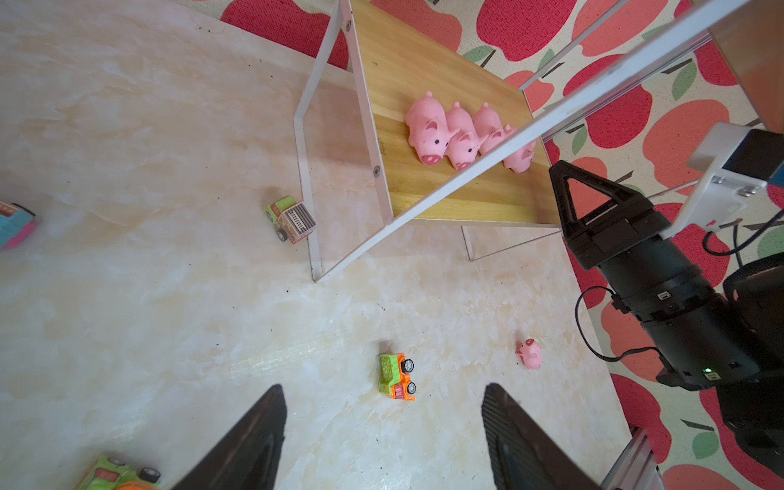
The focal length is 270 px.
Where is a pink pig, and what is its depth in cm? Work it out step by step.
Location: (431, 135)
Opposite edges: (412, 105), (444, 152)
Apparent size = √((444 - 412)² + (152 - 105)²) = 57 px
Physical size ≈ 4.2 cm
Distance from the camera = focal length × physical size / apparent size = 270 × 4.2 / 57 = 19.9 cm
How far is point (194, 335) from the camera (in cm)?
23.5
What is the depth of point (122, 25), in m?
0.278
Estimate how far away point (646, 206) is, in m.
0.229
